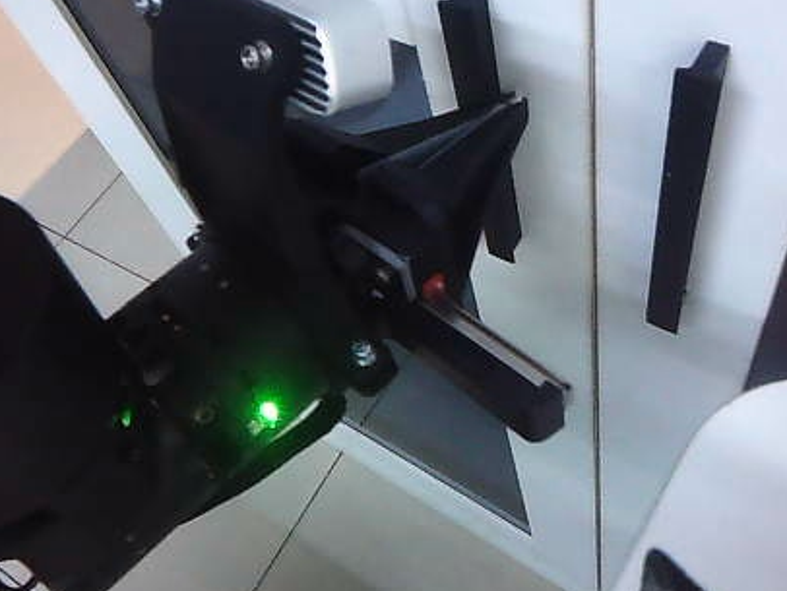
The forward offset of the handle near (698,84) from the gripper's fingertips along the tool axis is 162 mm.
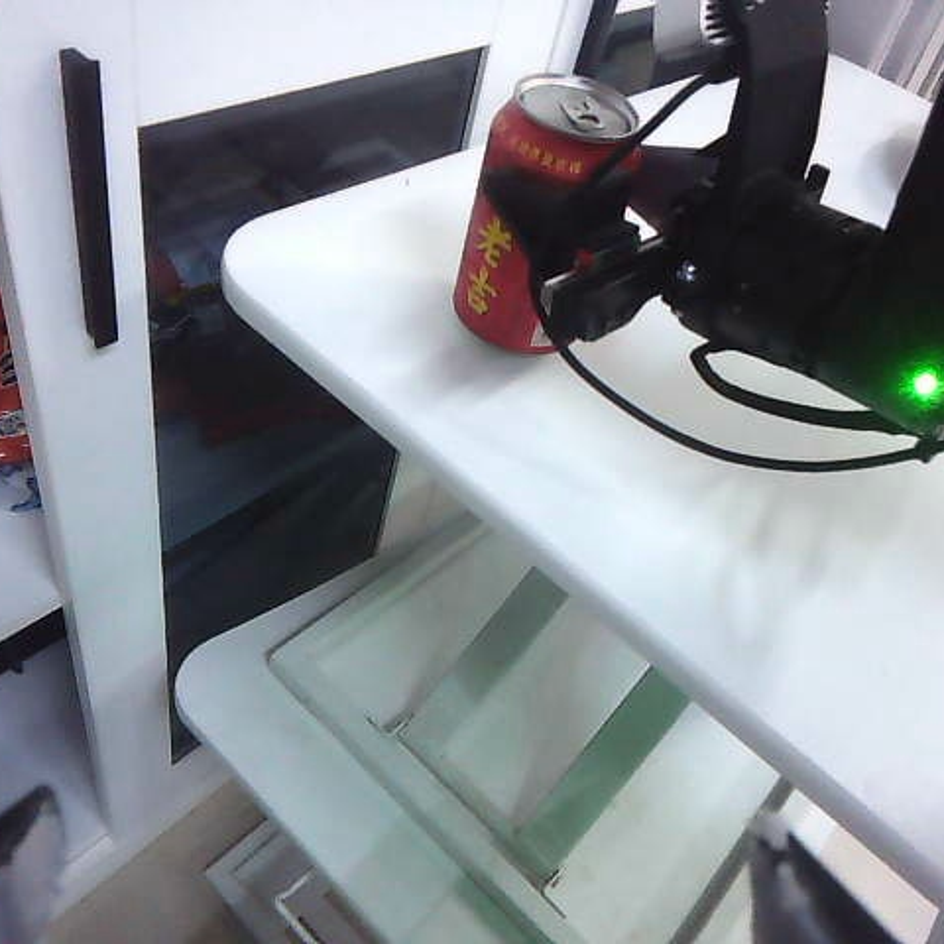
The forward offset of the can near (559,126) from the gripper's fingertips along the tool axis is 308 mm.
